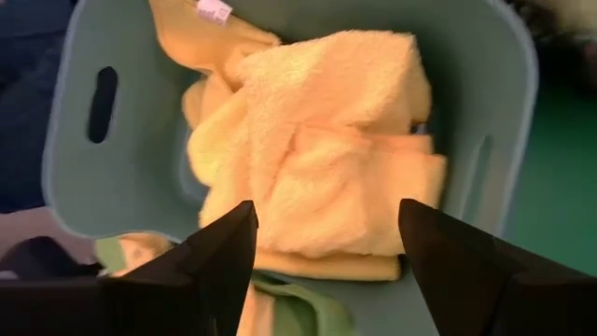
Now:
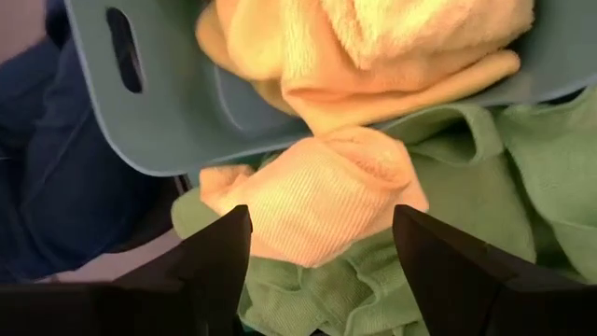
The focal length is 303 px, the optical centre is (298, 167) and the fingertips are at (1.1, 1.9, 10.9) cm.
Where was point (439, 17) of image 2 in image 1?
[329, 238]
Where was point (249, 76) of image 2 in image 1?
[196, 174]
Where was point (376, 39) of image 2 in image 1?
[269, 236]
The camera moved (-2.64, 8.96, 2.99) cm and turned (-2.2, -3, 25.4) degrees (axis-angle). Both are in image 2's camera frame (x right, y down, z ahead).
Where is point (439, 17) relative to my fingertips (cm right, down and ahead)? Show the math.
Same point in image 1: (329, 238)
Lens distortion: small
Corrected for the turn = (329, 238) rotated by (2.2, 3, -25.4) degrees = (369, 203)
Disparity in y = 203 - 17 = 186 px
Pixels from centre = 203 - 167 = 36 px
Depth = (focal length * move down - pixels from centre * move ahead) / disparity = (303 * 8.96 - 36 * 2.99) / 186 = (2714.88 - 107.64) / 186 = 2607.24 / 186 = 14.0 cm
Right of the camera = (x - centre x) * depth / focal length = (439 - 298) * 14.0 / 303 = 6.5 cm
Down from the camera = (y - centre y) * depth / focal length = (17 - 167) * 14.0 / 303 = -6.9 cm
Offset = (right, down, depth) - fingertips = (6.5, -6.9, 14.0) - (1.1, 1.9, 10.9) = (5.4, -8.8, 3.1) cm
If I closed now, would that point be between the fingertips? no
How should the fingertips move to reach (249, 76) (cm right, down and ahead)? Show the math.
Same point in image 1: (196, 174)
Lens distortion: small
Corrected for the turn = (196, 174) rotated by (2.2, 3, -25.4) degrees = (223, 202)
Disparity in y = 202 - 76 = 126 px
Pixels from centre = 202 - 167 = 35 px
Depth = (focal length * move down - pixels from centre * move ahead) / disparity = (303 * 8.96 - 35 * 2.99) / 126 = (2714.88 - 104.65) / 126 = 2610.23 / 126 = 20.7 cm
Right of the camera = (x - centre x) * depth / focal length = (249 - 298) * 20.7 / 303 = -3.3 cm
Down from the camera = (y - centre y) * depth / focal length = (76 - 167) * 20.7 / 303 = -6.2 cm
Offset = (right, down, depth) - fingertips = (-3.3, -6.2, 20.7) - (1.1, 1.9, 10.9) = (-4.4, -8.1, 9.8) cm
If I closed now, would that point be between the fingertips? no
